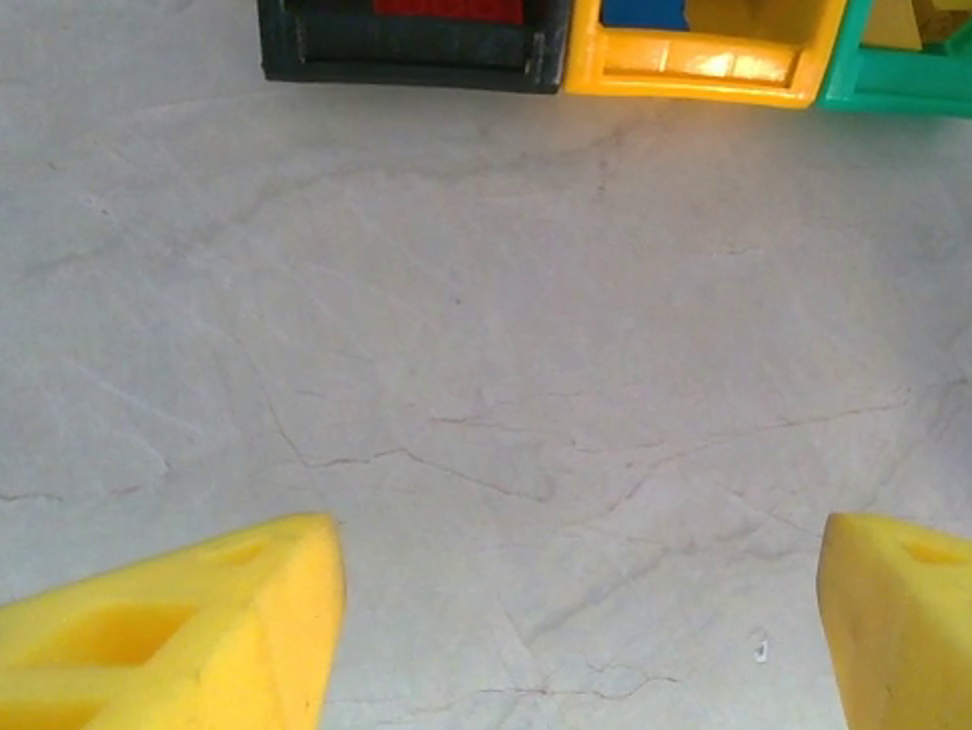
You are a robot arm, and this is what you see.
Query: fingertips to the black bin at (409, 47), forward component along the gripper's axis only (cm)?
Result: 25.4cm.
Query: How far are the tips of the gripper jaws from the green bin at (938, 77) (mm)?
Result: The green bin at (938, 77) is 353mm away.
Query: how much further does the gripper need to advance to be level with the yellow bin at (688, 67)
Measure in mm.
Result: Around 278mm forward.
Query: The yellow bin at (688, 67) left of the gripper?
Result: no
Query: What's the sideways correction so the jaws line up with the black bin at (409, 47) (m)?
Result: About 0.067m to the left, I think.
